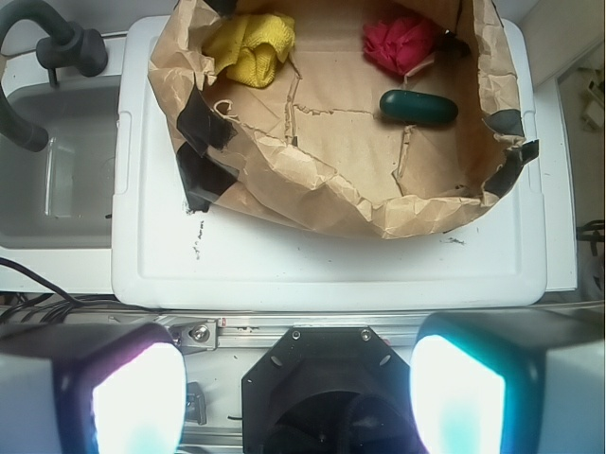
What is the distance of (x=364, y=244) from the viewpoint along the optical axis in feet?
0.943

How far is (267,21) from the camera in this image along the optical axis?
26.1cm

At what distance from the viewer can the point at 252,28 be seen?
0.863 feet

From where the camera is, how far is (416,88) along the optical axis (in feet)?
0.947

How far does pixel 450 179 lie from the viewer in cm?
28.2

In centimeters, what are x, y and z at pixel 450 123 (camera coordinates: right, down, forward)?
(15.1, -10.1, 28.4)

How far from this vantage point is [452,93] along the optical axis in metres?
0.279

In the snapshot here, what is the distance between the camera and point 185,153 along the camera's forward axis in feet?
0.780

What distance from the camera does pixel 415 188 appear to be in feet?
0.925

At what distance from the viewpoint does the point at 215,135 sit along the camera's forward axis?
0.198 meters
